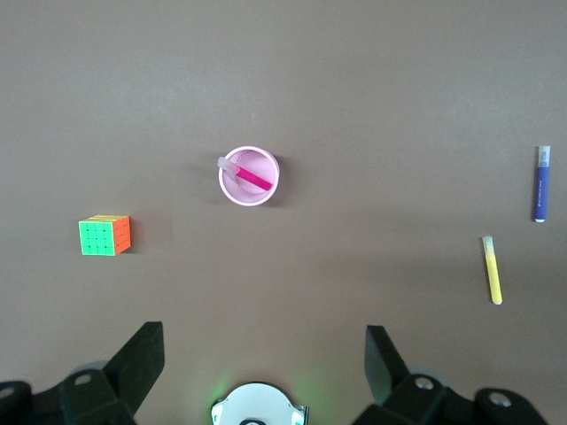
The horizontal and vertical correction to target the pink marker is 7.9 centimeters to the left and 10.8 centimeters up.
